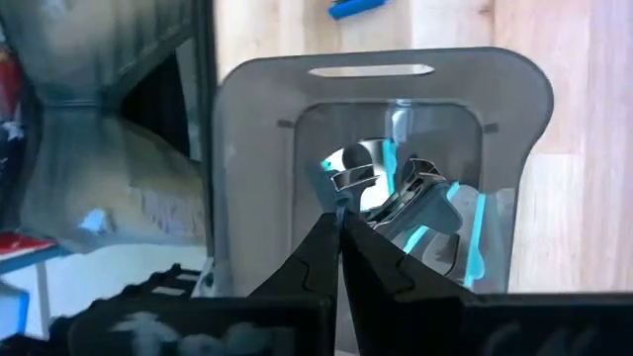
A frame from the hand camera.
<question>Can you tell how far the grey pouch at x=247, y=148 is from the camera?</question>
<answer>23.8 cm</answer>
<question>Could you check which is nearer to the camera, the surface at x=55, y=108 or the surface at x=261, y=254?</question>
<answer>the surface at x=261, y=254</answer>
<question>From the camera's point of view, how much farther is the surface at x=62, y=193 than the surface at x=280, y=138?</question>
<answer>28.2 cm</answer>
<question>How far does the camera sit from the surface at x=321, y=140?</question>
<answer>21.9 cm</answer>
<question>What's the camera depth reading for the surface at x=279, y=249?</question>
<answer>23.7 cm</answer>
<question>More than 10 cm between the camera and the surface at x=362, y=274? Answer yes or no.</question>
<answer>no</answer>
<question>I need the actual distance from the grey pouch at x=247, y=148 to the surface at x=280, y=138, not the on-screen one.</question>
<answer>2.8 cm</answer>
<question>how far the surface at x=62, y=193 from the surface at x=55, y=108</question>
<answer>14.1 cm</answer>
